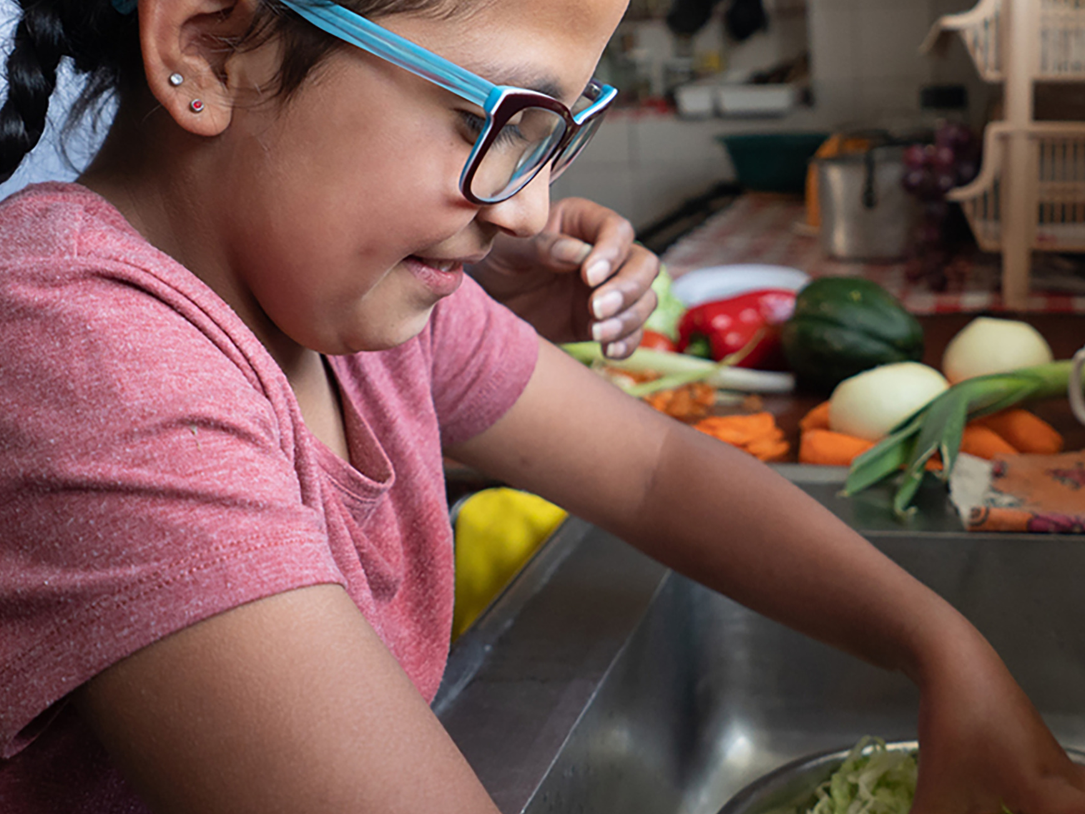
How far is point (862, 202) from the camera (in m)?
2.832
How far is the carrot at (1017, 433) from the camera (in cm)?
149.5
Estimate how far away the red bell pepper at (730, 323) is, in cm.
197.1
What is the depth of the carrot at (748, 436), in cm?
157.5
